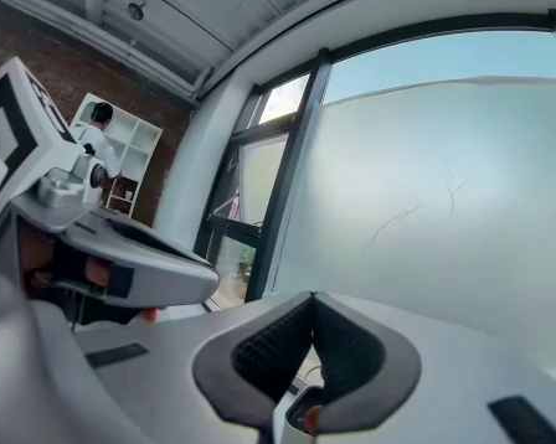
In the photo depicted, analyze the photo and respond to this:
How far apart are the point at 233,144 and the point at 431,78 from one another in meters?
1.662

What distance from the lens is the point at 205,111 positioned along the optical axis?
1933 millimetres

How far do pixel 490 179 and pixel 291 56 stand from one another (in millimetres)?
1713

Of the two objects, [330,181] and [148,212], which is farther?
[148,212]

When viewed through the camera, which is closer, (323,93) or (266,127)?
(323,93)

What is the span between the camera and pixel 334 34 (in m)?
0.931

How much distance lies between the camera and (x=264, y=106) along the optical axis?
1771 millimetres

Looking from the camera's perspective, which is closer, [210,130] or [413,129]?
[413,129]

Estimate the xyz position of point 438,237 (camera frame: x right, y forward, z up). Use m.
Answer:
(0.561, 0.515, -0.069)

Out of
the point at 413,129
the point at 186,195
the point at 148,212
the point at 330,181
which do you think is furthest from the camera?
the point at 148,212

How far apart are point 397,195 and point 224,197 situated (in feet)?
4.876

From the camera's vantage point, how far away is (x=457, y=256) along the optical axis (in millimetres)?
457

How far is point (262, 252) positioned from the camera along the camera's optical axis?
101.5 centimetres

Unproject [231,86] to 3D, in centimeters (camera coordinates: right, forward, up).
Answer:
(-52.4, 163.3, 134.5)

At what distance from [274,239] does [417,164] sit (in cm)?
79.5

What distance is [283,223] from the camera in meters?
1.054

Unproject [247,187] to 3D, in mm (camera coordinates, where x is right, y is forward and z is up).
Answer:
(-270, 1641, 295)

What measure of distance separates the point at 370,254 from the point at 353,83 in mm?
1070

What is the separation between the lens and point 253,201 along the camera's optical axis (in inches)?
60.86

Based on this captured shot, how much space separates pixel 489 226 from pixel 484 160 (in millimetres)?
255

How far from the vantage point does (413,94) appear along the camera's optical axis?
640 mm

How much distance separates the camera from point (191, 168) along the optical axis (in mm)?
1600

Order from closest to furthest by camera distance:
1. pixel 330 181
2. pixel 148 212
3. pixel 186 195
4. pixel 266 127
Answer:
pixel 330 181 → pixel 266 127 → pixel 186 195 → pixel 148 212
